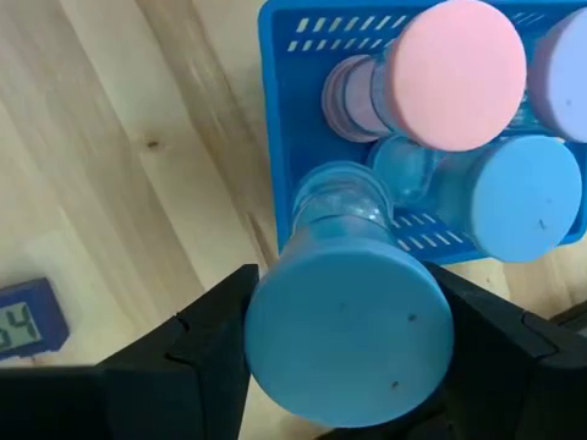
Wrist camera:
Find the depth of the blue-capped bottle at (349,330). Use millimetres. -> Roughly 82 mm
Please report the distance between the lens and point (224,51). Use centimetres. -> Roughly 19.8 cm
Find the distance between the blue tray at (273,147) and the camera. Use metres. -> Roughly 0.148 m
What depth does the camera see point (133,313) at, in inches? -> Roughly 8.6 in
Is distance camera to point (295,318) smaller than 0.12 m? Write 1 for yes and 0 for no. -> 1
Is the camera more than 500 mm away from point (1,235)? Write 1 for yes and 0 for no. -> 0
